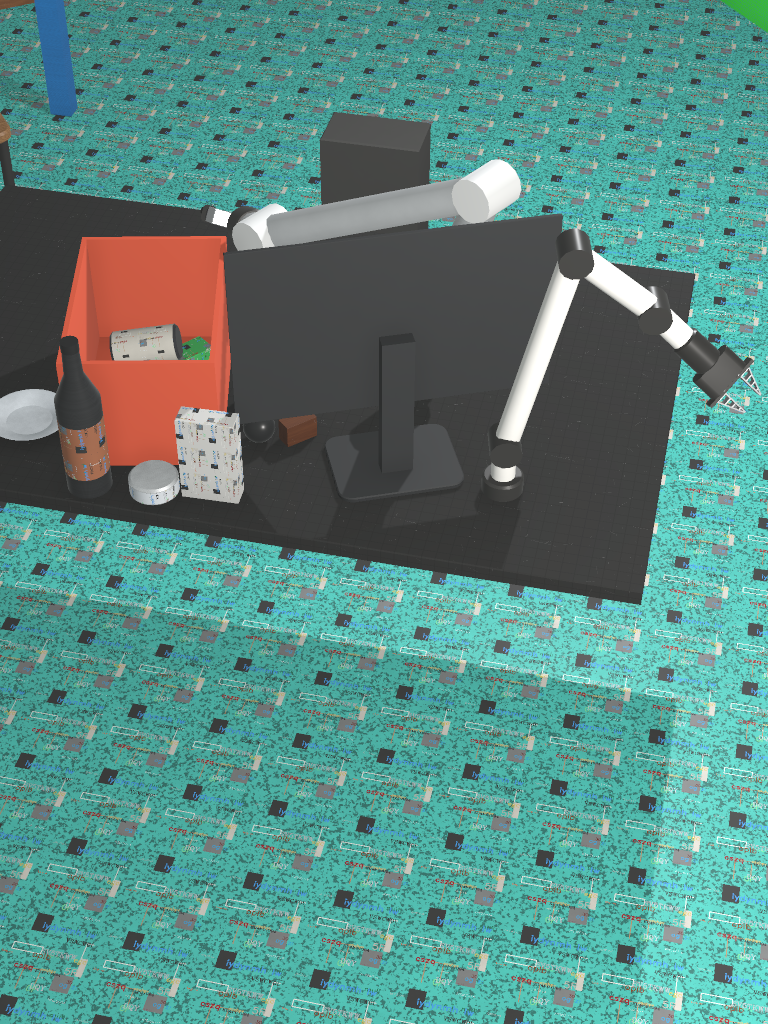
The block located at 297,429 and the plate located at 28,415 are 0.49 m apart.
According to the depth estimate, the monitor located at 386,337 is 2.73 m from the camera.
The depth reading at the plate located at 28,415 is 3.02 m.
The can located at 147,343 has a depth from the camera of 3.04 m.
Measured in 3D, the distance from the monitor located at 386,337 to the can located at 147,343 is 0.53 m.
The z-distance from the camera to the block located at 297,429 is 2.95 m.
